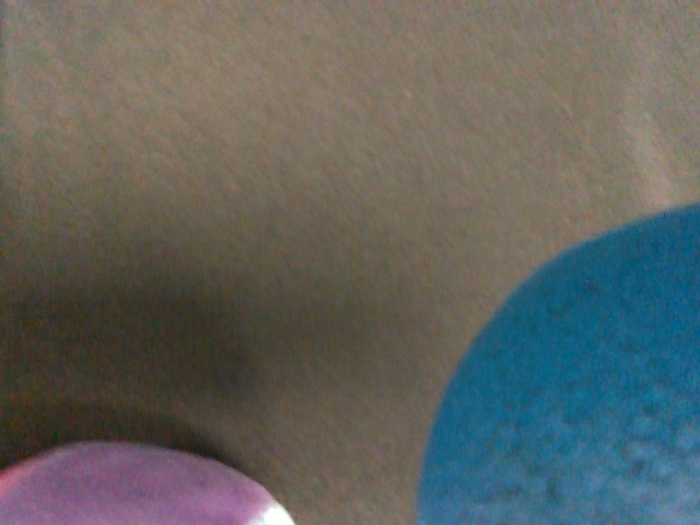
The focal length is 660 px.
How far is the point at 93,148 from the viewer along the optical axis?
21.1 centimetres

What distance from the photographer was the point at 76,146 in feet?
0.692

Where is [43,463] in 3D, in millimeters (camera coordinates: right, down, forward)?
(-75, 48, 163)

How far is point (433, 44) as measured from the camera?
0.208 metres

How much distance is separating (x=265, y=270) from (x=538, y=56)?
0.108m

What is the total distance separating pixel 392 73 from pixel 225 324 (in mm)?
94

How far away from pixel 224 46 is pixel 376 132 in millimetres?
55

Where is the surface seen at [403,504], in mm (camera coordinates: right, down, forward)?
(16, 75, 208)

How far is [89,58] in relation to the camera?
0.211 m

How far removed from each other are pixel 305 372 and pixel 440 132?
86mm

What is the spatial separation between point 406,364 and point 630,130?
0.100m

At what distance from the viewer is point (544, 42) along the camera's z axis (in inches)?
8.14

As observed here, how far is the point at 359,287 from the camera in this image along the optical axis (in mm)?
208

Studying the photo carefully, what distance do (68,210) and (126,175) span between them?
0.021 meters

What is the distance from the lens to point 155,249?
8.27 inches

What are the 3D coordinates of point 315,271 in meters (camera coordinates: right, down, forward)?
(-0.011, 0.003, 0.209)

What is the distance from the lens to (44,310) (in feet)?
0.692

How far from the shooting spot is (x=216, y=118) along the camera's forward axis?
21.0cm
